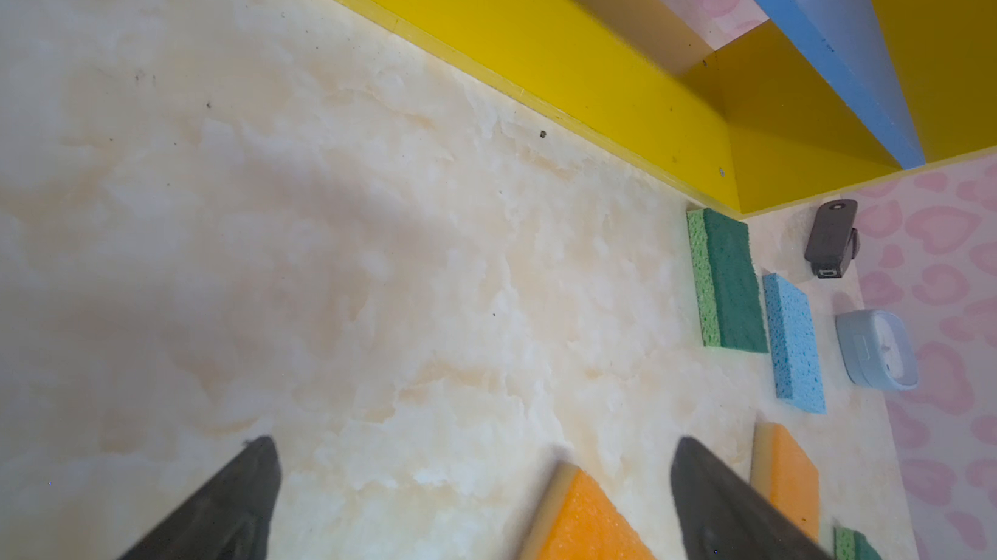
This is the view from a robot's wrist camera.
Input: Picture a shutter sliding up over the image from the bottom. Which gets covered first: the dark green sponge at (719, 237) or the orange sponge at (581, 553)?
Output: the orange sponge
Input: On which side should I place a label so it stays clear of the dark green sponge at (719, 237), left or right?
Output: left
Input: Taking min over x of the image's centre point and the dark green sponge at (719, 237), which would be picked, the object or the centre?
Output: the centre
